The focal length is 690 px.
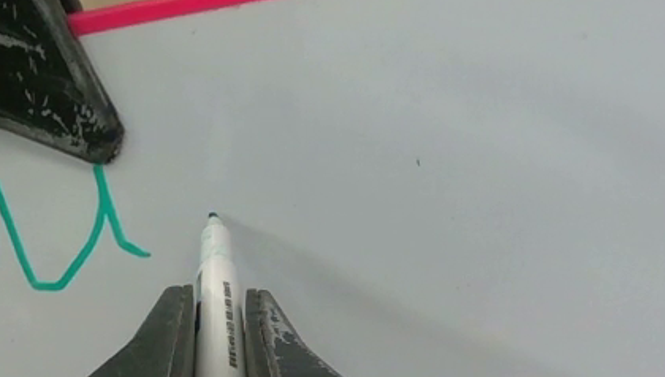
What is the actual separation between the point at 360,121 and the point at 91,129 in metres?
0.073

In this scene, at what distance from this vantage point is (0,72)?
16.4 cm

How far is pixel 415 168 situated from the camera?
19.8 cm

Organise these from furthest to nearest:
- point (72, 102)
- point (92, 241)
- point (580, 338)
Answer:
point (580, 338), point (92, 241), point (72, 102)

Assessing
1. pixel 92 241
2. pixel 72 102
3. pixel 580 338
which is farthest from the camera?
pixel 580 338

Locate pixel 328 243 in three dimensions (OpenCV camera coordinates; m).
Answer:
(-0.002, 0.016, 0.200)

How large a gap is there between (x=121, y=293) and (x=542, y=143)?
12.8 cm

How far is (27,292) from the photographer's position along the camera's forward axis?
0.196 m

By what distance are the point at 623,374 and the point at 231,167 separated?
133mm

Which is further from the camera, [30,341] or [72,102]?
[30,341]

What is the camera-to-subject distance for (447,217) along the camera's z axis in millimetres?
203

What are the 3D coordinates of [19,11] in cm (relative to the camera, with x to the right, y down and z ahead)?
(-7.6, -4.3, 15.9)

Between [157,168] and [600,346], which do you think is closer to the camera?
[157,168]

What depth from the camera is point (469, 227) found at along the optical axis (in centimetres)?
20.4

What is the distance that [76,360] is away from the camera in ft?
0.666

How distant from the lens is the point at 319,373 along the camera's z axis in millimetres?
95

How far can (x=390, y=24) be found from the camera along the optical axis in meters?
0.184

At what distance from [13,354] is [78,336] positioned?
0.071ft

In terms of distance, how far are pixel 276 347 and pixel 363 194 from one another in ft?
0.328

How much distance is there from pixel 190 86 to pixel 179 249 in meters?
0.049

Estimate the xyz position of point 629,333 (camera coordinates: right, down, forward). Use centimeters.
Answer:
(8.6, 4.3, 21.5)

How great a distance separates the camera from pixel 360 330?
0.686ft

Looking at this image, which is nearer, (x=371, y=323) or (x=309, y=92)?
(x=309, y=92)
